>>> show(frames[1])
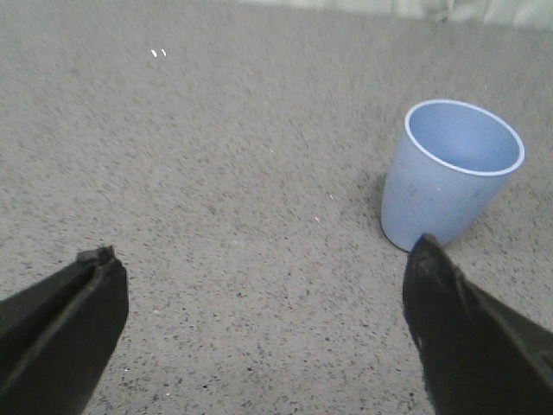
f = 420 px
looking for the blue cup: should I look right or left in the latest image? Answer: right
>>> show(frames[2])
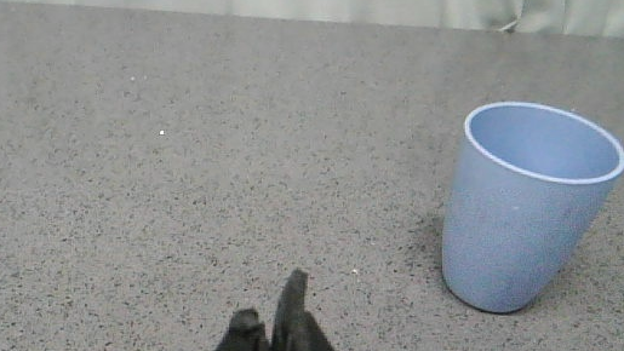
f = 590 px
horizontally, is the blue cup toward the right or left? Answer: right
